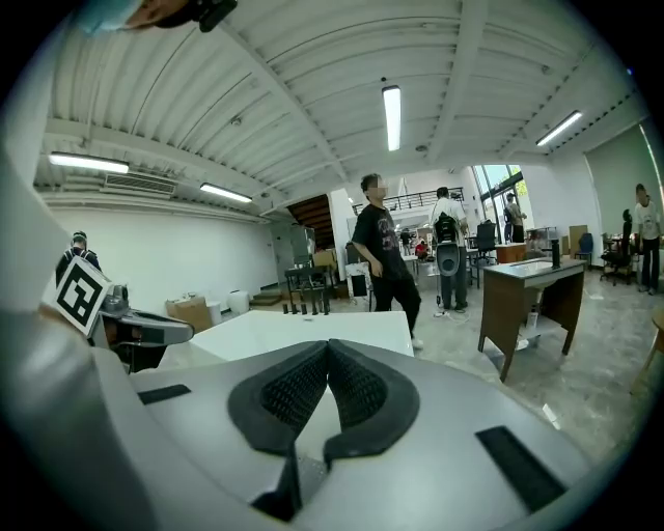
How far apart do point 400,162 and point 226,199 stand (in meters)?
4.15

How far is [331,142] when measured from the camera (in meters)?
2.19

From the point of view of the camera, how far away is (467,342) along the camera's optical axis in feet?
3.74

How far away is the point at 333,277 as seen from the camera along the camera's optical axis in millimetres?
3797

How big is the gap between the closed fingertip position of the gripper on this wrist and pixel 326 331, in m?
1.01

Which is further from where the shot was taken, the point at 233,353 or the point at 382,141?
the point at 382,141

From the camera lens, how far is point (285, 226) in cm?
537.9

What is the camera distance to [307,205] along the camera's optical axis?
174.54 inches

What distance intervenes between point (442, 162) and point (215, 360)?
4523 millimetres

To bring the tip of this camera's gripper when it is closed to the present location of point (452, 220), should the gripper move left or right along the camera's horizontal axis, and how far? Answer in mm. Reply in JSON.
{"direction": "right", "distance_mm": 1625}

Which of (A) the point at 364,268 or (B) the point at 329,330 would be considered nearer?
(B) the point at 329,330

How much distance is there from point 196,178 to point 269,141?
154.7 centimetres

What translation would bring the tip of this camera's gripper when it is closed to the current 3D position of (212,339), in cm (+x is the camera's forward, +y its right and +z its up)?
(82.8, -85.8, -50.7)

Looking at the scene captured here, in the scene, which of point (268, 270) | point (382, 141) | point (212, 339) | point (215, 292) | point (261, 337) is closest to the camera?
point (212, 339)

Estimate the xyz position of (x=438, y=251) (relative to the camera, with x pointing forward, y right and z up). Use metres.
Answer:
(1.858, 1.466, 0.169)

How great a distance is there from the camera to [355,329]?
3.013ft

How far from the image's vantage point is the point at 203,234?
3180mm

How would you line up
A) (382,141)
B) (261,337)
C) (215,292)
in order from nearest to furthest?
1. (261,337)
2. (382,141)
3. (215,292)

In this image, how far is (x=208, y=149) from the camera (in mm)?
1670

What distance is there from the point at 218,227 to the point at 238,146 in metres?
2.45

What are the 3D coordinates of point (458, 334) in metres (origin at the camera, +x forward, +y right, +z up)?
(1.323, 1.385, -0.759)

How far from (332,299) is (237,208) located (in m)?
3.62

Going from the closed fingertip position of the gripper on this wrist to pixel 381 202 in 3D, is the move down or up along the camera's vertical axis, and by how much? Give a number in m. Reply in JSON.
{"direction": "up", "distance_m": 0.587}

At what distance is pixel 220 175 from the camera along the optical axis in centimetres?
213.1

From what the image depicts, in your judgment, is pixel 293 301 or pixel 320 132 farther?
pixel 293 301

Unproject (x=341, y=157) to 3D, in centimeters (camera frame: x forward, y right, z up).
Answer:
(262.4, 23.8, 202.4)

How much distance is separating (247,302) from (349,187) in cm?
377.7
